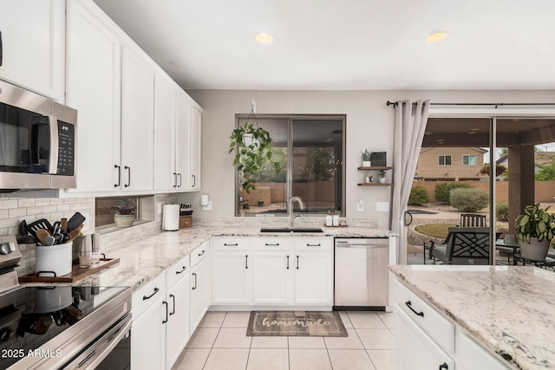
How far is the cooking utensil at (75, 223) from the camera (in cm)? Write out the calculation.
Edges: (83, 214), (67, 231)
Actual size ≈ 13.4 cm
Apparent size = √((83 - 67)² + (231 - 214)²) = 23 px
Focal length ≈ 300 px
Depth = focal length × actual size / apparent size = 300 × 13.4 / 23 = 174.8 cm
